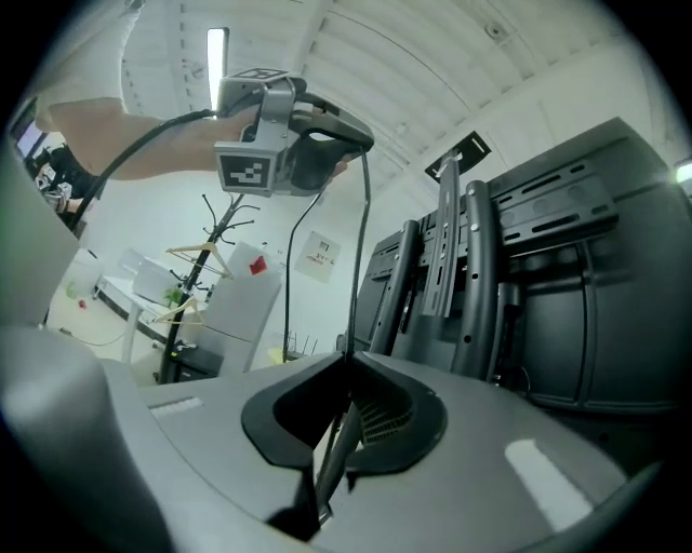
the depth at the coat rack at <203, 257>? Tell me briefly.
Approximately 0.757 meters.
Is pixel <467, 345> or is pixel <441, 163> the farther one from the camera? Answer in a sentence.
The farther one is pixel <441, 163>.
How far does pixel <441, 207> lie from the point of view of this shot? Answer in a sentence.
It's 0.400 meters away.
